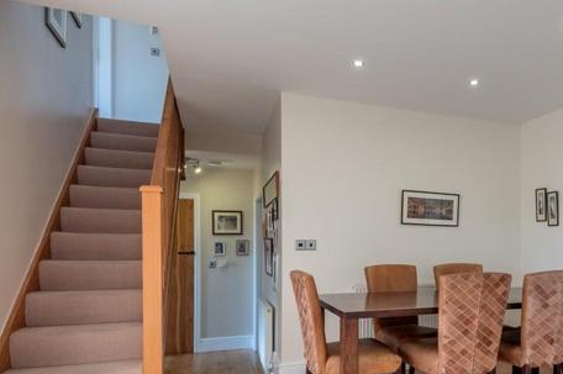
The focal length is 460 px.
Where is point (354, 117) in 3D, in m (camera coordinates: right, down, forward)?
(0.73, -0.61, 4.29)

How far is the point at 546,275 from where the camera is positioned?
250 centimetres

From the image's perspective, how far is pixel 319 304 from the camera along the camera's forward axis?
8.86ft

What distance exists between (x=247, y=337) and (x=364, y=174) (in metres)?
3.26

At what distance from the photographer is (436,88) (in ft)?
12.2

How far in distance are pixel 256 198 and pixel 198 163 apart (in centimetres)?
85

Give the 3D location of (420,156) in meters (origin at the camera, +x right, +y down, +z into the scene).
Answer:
(1.38, -0.29, 4.35)

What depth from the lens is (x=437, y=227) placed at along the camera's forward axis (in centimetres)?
429

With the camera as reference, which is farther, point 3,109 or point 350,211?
point 350,211

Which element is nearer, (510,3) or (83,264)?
(510,3)

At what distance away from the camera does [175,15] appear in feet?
9.77

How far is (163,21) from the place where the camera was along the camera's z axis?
3066 millimetres

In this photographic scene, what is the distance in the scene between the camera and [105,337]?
3.19 meters

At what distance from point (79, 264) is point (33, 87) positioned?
1.27 meters

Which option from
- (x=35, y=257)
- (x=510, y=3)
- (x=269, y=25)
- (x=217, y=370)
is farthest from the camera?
(x=217, y=370)

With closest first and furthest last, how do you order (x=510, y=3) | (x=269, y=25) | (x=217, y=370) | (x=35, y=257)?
(x=510, y=3)
(x=269, y=25)
(x=35, y=257)
(x=217, y=370)

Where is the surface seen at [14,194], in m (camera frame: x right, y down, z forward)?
(-1.56, 0.09, 3.38)

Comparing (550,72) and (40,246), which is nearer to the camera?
(550,72)

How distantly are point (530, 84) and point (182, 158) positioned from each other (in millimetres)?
3469

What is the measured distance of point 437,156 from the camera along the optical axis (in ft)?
14.4

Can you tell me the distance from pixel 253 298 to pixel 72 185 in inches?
108

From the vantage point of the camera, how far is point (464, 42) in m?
2.88

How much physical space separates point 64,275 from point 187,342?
109 inches
